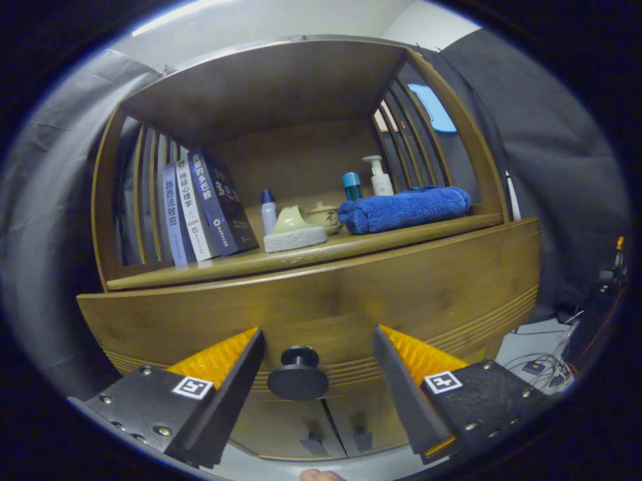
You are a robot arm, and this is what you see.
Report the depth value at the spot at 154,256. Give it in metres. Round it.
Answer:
0.34 metres
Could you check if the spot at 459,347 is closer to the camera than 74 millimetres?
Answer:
No
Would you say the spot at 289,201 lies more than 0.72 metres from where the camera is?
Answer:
No
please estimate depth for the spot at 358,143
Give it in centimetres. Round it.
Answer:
54 centimetres
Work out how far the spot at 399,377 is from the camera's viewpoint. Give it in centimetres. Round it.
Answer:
9 centimetres
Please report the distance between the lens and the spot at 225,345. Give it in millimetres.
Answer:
116 millimetres
